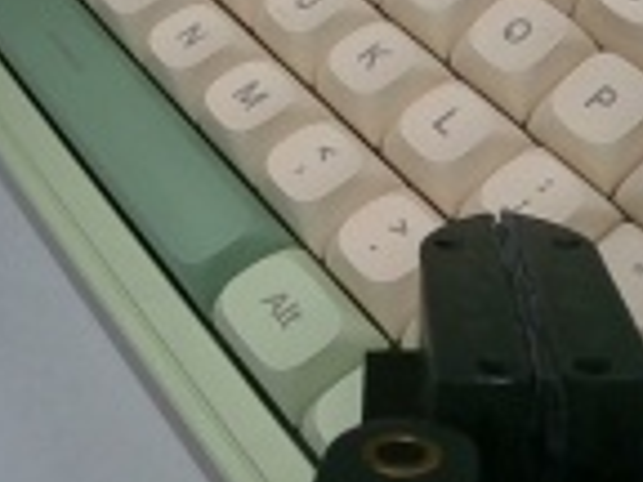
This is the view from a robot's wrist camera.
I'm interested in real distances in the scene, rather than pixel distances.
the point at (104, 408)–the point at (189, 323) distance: 34 mm
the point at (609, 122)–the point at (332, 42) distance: 50 mm
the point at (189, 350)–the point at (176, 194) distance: 26 mm
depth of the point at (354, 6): 165 mm
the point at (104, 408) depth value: 172 mm
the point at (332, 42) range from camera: 164 mm
